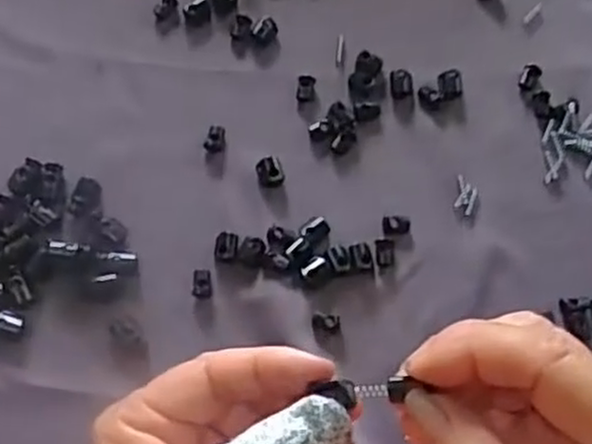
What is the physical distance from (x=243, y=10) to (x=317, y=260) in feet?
0.503

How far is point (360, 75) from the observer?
16.60 inches

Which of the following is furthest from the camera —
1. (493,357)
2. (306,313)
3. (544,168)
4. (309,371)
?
(544,168)

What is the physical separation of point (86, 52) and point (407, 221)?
0.656 ft

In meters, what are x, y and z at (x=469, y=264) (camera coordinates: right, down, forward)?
(0.090, 0.022, 0.393)

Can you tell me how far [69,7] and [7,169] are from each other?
0.345 ft

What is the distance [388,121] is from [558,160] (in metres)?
0.094

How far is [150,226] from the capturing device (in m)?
0.384

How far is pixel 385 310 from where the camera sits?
0.383 metres

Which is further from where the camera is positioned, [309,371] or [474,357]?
[309,371]

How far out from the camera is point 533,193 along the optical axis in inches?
16.11

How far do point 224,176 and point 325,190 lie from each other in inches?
2.14

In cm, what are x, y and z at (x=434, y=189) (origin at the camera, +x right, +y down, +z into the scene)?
(7.4, -1.7, 40.5)

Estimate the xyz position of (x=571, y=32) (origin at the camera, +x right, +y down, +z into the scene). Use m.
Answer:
(0.158, -0.108, 0.441)

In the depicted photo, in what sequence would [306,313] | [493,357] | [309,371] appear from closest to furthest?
[493,357], [309,371], [306,313]

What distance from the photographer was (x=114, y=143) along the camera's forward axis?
0.397 metres

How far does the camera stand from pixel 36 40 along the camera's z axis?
1.356ft

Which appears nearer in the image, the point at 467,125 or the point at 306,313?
the point at 306,313

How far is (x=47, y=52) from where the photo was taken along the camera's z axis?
1.352ft

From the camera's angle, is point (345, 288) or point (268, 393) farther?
point (345, 288)

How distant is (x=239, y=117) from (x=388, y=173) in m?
0.086

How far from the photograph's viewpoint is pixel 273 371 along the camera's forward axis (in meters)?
0.251

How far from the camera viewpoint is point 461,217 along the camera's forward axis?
401 millimetres
